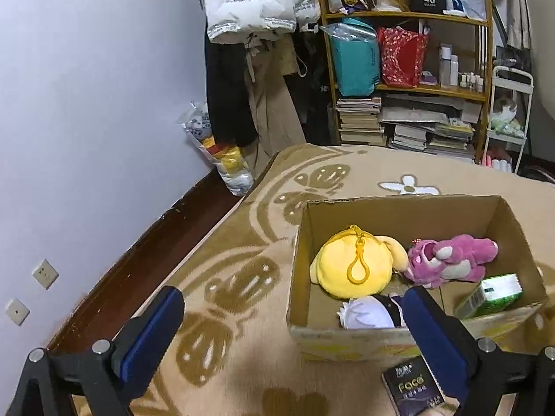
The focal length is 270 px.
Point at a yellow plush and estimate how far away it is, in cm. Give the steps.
Pixel: (354, 265)
Edge pixels: (326, 291), (386, 237)
Span in pixels = sqrt((386 - 326)^2 + (291 - 237)^2) = 81 px
Actual span: about 8.9 cm
Distance = focal length * actual span / span in pixels = 270 * 8.9 / 81 = 29.7 cm
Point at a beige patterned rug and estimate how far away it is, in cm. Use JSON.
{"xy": [237, 414], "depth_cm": 22.0}
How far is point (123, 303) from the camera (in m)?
0.904
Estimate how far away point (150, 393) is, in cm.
24.7
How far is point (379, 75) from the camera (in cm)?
96.9
